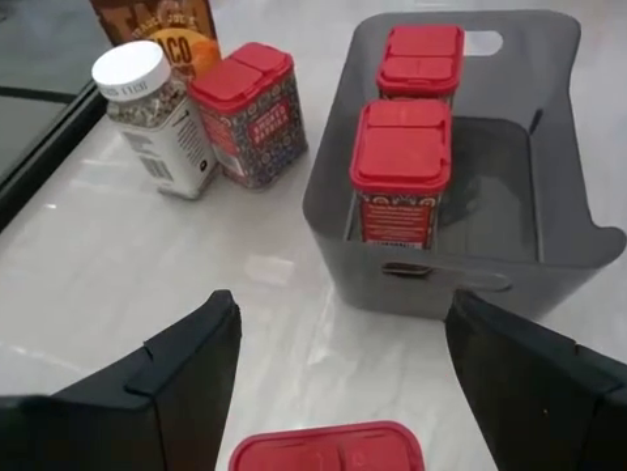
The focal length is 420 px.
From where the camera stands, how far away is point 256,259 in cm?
31.3

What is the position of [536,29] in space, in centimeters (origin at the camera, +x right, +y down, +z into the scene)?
(15.8, -14.6, 30.4)

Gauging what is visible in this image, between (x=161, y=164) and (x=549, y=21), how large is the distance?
0.30 metres

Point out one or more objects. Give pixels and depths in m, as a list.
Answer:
- grey tray (561, 249): 0.265 m
- white lid (129, 69): 0.276 m
- orange-brown packet (154, 20): 0.331 m
- red-lidded container (325, 449): 0.137 m

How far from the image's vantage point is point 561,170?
291mm

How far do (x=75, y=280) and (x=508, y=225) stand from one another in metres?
0.33

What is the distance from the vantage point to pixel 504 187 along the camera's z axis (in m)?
0.33

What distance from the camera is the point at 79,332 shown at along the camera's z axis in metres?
0.29

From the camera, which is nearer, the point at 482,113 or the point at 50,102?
the point at 482,113

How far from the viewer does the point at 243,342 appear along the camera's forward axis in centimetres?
27.3

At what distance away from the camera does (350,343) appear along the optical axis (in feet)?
0.88

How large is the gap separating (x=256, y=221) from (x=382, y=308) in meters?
0.12

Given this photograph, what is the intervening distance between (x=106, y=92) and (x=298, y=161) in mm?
159

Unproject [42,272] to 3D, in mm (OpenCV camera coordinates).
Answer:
(-217, 30, 330)

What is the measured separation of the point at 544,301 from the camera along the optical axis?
0.21 m

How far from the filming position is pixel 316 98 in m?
0.43

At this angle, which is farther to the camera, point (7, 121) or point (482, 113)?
point (7, 121)

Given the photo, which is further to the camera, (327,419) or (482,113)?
(482,113)
